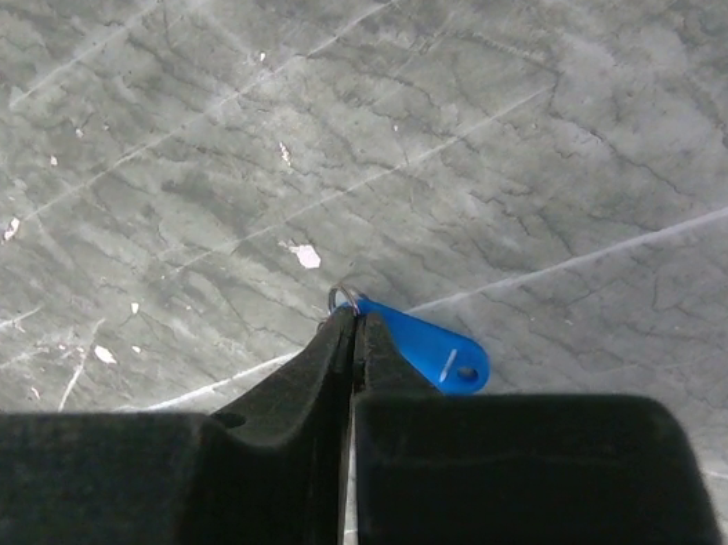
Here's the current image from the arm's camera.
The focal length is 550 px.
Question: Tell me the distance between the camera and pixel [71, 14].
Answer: The range from the camera to pixel [71, 14] is 141 mm.

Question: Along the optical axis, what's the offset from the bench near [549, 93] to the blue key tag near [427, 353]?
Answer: Along the optical axis, the blue key tag near [427, 353] lies beyond the bench near [549, 93] by 35 mm.

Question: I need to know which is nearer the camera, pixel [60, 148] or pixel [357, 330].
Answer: Between pixel [60, 148] and pixel [357, 330], the lens is nearest to pixel [357, 330].

